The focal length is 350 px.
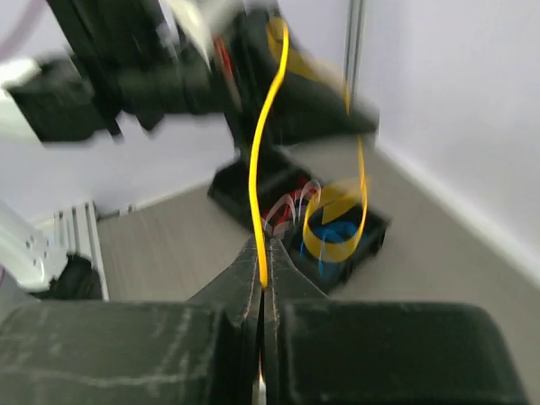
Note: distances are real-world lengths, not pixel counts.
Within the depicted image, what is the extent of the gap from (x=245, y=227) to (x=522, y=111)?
543mm

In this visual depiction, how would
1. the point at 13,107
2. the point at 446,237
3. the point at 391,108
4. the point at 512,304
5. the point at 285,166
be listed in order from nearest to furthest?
the point at 13,107 → the point at 512,304 → the point at 446,237 → the point at 285,166 → the point at 391,108

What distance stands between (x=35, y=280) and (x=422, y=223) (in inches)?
27.39

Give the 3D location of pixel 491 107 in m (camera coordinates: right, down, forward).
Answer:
(0.396, -0.169, 0.622)

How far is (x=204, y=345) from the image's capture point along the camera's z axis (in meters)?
0.04

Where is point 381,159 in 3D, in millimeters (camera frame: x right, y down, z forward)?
(282, -109, 887)

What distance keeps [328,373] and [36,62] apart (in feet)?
1.25

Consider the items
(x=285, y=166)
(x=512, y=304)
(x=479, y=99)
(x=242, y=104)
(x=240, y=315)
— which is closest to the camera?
(x=240, y=315)

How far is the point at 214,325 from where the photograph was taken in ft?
0.13

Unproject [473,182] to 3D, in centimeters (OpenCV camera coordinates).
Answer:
(41.8, -4.1, 71.7)

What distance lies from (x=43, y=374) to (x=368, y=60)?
95.9 cm

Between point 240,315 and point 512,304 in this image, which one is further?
point 512,304

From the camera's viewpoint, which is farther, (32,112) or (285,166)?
(285,166)

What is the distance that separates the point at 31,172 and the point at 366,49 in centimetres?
82.2

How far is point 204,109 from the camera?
263 mm

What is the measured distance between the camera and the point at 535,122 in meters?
0.56

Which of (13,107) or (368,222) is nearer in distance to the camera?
(13,107)

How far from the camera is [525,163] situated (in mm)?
604

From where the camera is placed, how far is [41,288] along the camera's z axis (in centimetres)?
50.8

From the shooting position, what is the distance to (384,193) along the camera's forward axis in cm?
80.1

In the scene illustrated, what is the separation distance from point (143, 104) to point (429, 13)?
24.77 inches

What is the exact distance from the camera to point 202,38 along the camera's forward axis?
0.21 m

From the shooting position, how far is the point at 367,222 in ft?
2.25
